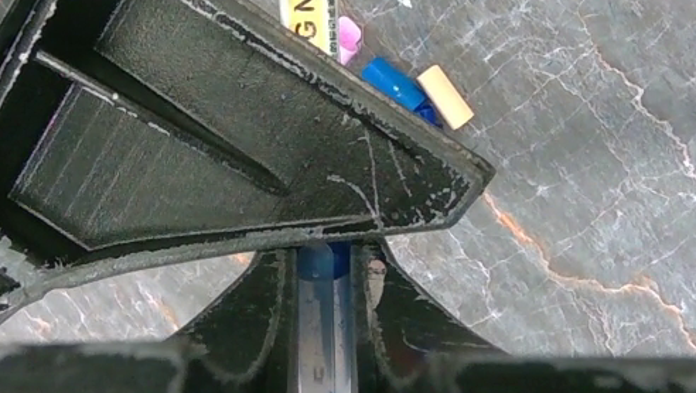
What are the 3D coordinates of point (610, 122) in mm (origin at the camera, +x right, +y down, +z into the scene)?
(113, -32, 263)

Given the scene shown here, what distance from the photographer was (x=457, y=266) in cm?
32.9

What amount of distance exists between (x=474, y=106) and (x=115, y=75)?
20.7 centimetres

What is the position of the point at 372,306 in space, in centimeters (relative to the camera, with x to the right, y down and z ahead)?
(0.4, 1.6, 9.1)

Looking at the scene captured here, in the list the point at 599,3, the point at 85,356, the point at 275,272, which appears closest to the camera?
the point at 85,356

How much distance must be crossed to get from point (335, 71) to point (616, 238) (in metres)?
0.22

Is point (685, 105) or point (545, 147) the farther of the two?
point (545, 147)

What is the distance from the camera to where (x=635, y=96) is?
254mm

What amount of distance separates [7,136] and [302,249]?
5.6 centimetres

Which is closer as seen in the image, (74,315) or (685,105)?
(685,105)

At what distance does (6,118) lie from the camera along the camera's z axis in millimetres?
102

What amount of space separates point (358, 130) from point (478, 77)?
0.18 metres

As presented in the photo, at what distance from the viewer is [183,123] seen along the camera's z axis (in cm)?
11.0

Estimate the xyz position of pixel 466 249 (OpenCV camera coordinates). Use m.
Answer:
(0.061, 0.027, 0.322)

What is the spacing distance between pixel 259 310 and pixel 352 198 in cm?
3.5

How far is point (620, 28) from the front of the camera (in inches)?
9.66

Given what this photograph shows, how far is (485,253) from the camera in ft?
1.04

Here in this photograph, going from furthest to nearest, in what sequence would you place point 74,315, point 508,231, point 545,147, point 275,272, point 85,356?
point 74,315 → point 508,231 → point 545,147 → point 275,272 → point 85,356

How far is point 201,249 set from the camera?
115 millimetres

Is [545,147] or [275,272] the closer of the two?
[275,272]

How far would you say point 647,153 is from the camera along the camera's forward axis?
262 millimetres

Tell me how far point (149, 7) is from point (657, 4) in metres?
0.21

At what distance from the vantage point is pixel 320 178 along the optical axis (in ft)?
0.38
